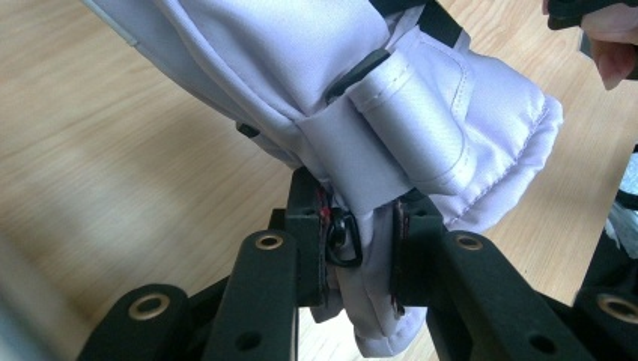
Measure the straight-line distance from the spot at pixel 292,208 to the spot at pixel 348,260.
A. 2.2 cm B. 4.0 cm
A. 2.2 cm
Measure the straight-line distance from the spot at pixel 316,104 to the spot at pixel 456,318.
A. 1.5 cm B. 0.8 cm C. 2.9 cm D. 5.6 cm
D. 5.6 cm
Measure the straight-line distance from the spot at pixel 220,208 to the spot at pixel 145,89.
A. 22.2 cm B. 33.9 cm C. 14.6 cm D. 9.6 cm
D. 9.6 cm
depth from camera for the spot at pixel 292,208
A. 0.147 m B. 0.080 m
B. 0.080 m
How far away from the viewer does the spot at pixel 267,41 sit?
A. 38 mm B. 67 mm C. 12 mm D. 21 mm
B. 67 mm
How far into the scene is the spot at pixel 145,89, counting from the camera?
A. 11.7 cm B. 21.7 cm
B. 21.7 cm
